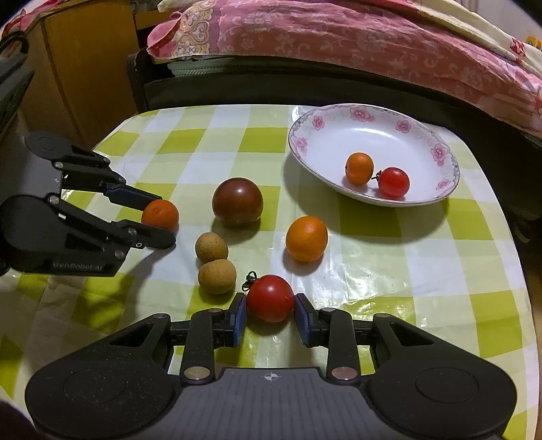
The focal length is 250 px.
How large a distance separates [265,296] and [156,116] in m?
0.369

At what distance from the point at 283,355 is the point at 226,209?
115mm

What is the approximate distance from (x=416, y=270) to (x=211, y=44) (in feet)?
1.360

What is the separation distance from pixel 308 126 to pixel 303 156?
0.182 feet

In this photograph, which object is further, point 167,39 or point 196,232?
point 167,39

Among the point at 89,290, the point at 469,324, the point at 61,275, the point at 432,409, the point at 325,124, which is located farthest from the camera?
the point at 325,124

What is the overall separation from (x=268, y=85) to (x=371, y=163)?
221 mm

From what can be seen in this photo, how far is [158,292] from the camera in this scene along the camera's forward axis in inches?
6.98

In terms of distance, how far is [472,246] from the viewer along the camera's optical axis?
0.180 m

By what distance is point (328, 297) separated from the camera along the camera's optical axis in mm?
171

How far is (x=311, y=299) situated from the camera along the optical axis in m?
0.171

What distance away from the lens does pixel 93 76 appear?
1.653 ft

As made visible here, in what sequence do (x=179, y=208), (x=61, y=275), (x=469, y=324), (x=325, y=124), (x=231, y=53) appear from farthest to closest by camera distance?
1. (x=231, y=53)
2. (x=325, y=124)
3. (x=179, y=208)
4. (x=469, y=324)
5. (x=61, y=275)

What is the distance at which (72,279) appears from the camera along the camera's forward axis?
0.181 metres

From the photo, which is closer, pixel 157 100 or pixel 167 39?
pixel 167 39

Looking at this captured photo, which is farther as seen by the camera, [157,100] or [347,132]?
[157,100]

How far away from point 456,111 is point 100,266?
1.481ft

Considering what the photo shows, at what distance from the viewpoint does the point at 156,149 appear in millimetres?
294

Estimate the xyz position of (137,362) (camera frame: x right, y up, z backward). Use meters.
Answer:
(-0.037, -0.033, -0.054)

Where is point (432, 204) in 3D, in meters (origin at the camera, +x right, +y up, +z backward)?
(0.159, 0.034, -0.214)

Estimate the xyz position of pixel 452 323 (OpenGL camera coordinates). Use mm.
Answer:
(135, -63, -145)

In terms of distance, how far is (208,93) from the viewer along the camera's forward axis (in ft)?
1.156

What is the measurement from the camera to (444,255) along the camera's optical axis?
0.180m
